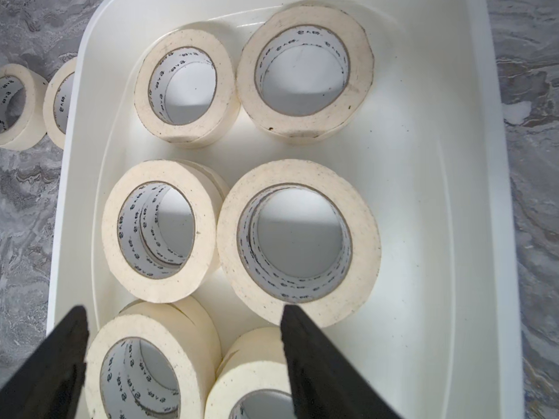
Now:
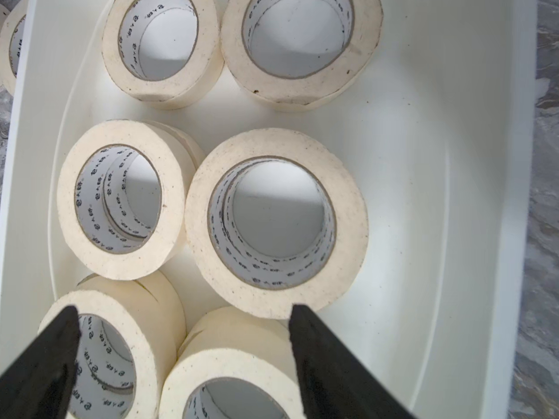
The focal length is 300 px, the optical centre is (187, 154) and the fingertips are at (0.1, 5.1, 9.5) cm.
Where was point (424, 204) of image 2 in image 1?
[432, 219]
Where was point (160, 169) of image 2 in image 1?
[192, 200]
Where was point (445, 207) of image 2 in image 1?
[448, 219]
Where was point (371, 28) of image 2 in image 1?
[365, 70]
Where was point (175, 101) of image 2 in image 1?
[200, 141]
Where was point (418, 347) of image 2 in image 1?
[442, 357]
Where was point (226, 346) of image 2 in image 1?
[263, 359]
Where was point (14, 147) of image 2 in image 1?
[65, 187]
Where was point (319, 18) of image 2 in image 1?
[320, 63]
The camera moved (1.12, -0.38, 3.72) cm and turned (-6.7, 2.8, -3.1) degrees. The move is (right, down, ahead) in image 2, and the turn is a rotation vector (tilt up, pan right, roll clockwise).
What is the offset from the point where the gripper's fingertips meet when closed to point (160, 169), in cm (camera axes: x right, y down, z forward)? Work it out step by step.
In image 1: (192, 200)
Lens distortion: small
Corrected for the turn = (192, 200) rotated by (6.7, -2.8, 3.1) degrees = (176, 164)
Disparity in x = 176 − 160 = 16 px
Pixels from centre = 176 − 187 = -11 px
Depth = (focal length × move right − pixels from centre × move ahead) / disparity = (300 × 1.12 − (-11) × 3.72) / 16 = (336 − (-40.92)) / 16 = 376.92 / 16 = 23.6 cm
Right of the camera = (x − centre x) × depth / focal length = (160 − 187) × 23.6 / 300 = -2.1 cm
Down from the camera = (y − centre y) × depth / focal length = (169 − 154) × 23.6 / 300 = 1.2 cm
Offset = (right, down, depth) − fingertips = (-2.1, 1.2, 23.6) − (0.1, 5.1, 9.5) = (-2.2, -3.9, 14.1) cm
Between the fingers? no
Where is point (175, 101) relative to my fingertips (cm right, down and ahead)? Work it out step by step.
In image 1: (200, 141)
Lens distortion: small
Corrected for the turn = (200, 141) rotated by (6.7, -2.8, 3.1) degrees = (187, 106)
Disparity in x = 187 − 175 = 12 px
Pixels from centre = 187 − 187 = 0 px
Depth = (focal length × move right − pixels from centre × move ahead) / disparity = (300 × 1.12 − 0 × 3.72) / 12 = (336 − 0) / 12 = 336 / 12 = 28.0 cm
Right of the camera ≈ -1.2 cm
Down from the camera ≈ -4.6 cm
Offset = (right, down, depth) − fingertips = (-1.2, -4.6, 28.0) − (0.1, 5.1, 9.5) = (-1.3, -9.7, 18.5) cm
Between the fingers? no
